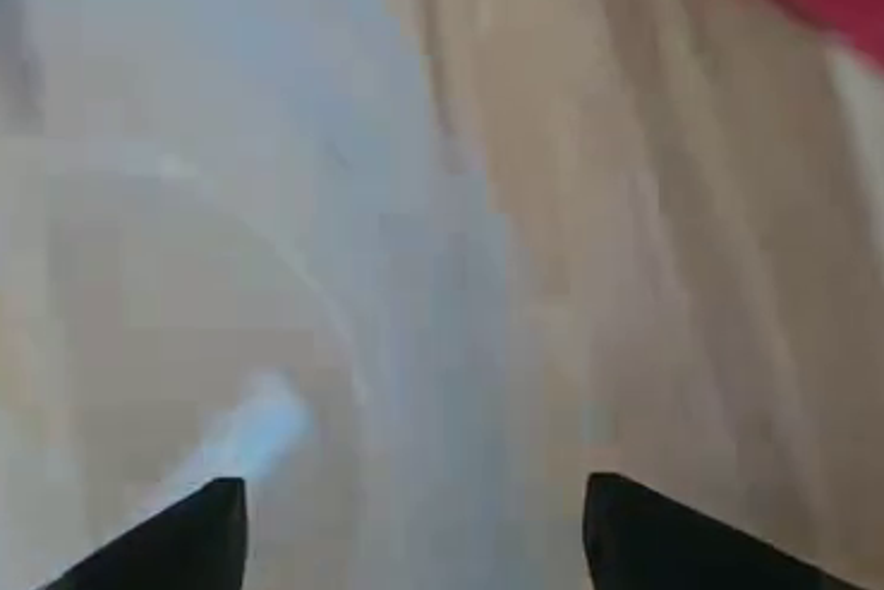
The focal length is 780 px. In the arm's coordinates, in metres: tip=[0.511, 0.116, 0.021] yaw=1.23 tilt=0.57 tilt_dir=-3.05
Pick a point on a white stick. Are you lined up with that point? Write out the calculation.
White stick: at (238, 447)
Spot straight below the gripper: (436, 508)
Error right in the picture ~ -0.034 m
Error up in the picture ~ 0.010 m
Picture right, in the arm's axes = (cos(yaw), sin(yaw)) = (cos(1.23), sin(1.23)) = (0.334, 0.942)
Picture up, in the arm's axes = (-sin(yaw), cos(yaw)) = (-0.942, 0.334)
Move = error right * picture right + error up * picture up = -0.034 * (0.334, 0.942) + 0.010 * (-0.942, 0.334) = (-0.021, -0.029) m
Target = tip + move = (0.511, 0.116) + (-0.021, -0.029) = (0.490, 0.087) m
Length of the move = sqrt((-0.021)**2 + (-0.029)**2) = 0.036 m
Lined up (within 0.02 m)? 0.036 >= 0.02, so no
